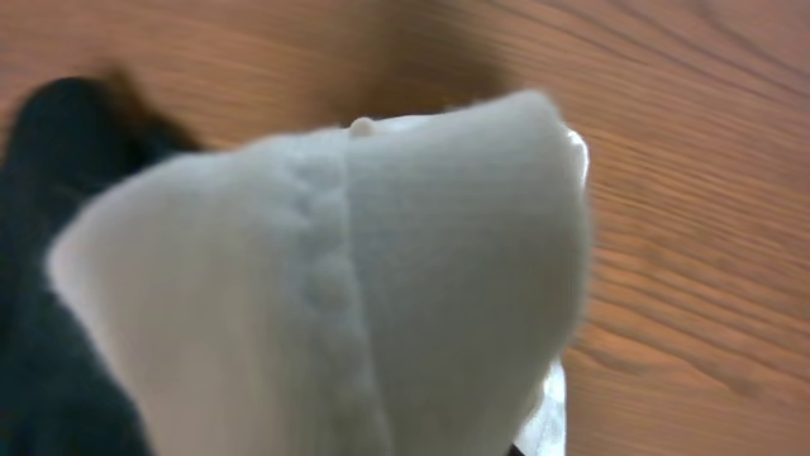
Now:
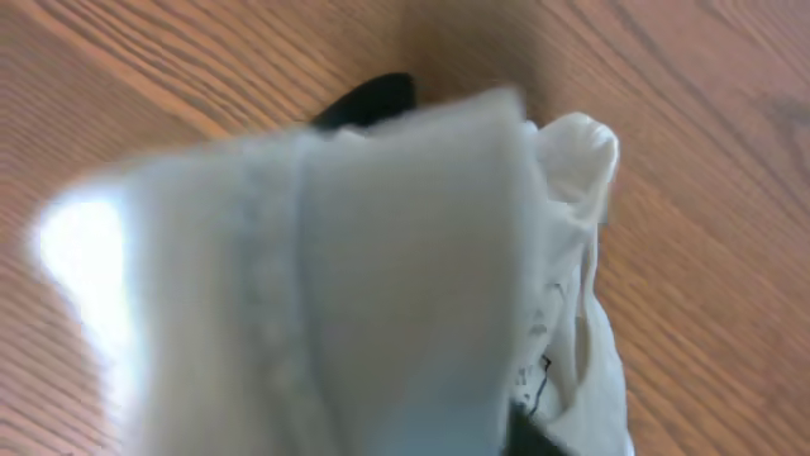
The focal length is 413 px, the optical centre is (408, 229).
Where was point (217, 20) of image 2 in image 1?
out of view
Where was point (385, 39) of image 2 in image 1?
[78, 44]
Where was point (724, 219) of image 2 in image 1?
[536, 84]
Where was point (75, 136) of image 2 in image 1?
out of view
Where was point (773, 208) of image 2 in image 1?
[590, 50]
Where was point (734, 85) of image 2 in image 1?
out of view
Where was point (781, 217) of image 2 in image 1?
[601, 56]
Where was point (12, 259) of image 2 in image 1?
out of view
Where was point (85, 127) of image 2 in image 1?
out of view
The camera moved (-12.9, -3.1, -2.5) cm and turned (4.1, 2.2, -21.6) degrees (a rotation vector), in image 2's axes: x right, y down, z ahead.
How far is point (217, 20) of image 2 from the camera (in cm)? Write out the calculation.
In image 1: out of view, so can't triangulate
Estimated depth ≈ 23.3 cm
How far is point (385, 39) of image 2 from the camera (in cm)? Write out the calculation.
In image 1: (78, 44)
Lens distortion: small
Corrected for the turn = (78, 44) rotated by (-4.1, -2.2, 21.6) degrees = (151, -35)
Shift in x = 151 - 385 = -234 px
Pixels from centre = 151 - 408 = -257 px
Depth = (focal length · move right - pixels from centre · move ahead) / shift = (413 · (-12.9) - (-257) · (-2.5)) / (-234) = (-5327.7 - 642.5) / (-234) = -5970.2 / (-234) = 25.5 cm
